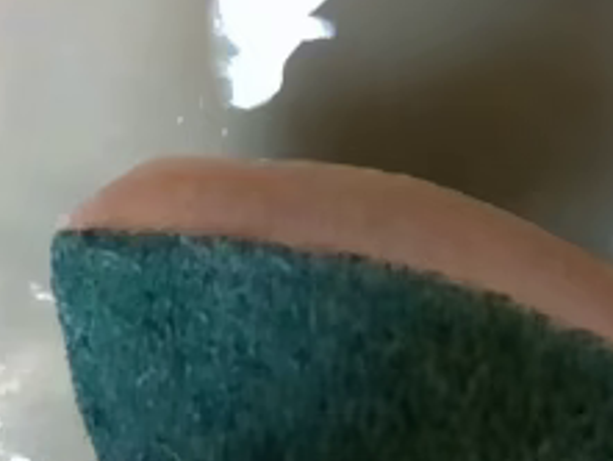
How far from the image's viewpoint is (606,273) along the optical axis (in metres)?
0.12

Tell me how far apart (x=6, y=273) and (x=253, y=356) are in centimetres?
8.2

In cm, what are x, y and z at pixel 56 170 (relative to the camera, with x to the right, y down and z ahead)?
(-3.7, -0.8, 13.4)

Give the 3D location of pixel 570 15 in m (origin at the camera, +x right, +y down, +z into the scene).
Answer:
(0.033, -0.027, 0.117)

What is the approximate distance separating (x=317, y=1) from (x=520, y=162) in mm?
34

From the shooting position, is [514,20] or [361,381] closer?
[361,381]

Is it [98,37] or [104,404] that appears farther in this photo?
[98,37]

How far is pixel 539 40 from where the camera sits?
119mm

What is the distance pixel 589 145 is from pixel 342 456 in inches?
2.70

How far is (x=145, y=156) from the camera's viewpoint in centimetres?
13.1

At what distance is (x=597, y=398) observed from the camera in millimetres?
69

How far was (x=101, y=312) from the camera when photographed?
75 millimetres

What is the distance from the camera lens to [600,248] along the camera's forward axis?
0.12 metres

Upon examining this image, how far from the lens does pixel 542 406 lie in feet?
0.23

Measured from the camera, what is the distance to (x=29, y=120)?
5.22 inches

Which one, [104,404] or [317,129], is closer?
[104,404]

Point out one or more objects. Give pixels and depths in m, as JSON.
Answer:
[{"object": "sponge", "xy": [384, 448], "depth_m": 0.069}]

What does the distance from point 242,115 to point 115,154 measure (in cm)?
2.0
